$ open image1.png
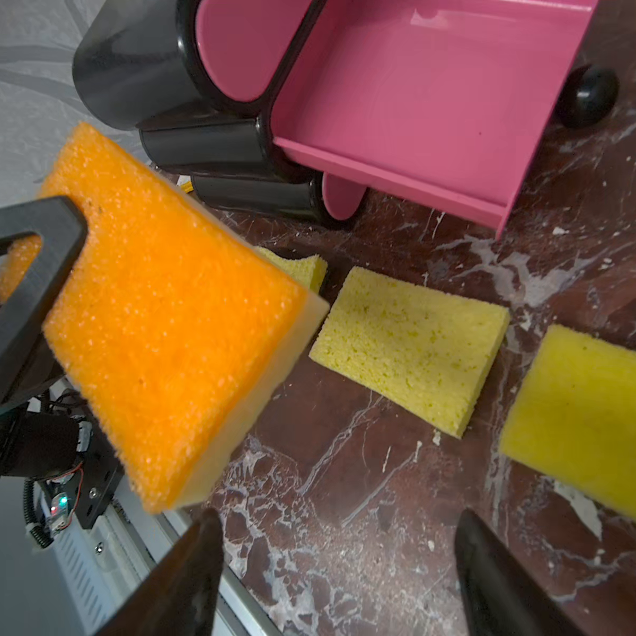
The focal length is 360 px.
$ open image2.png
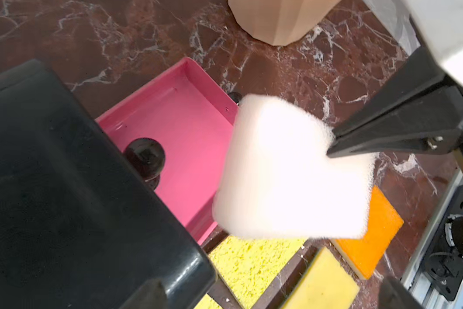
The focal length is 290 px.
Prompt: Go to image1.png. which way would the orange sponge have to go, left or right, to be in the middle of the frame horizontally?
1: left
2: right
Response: 2

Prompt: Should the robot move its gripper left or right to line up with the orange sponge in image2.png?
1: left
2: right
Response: 2

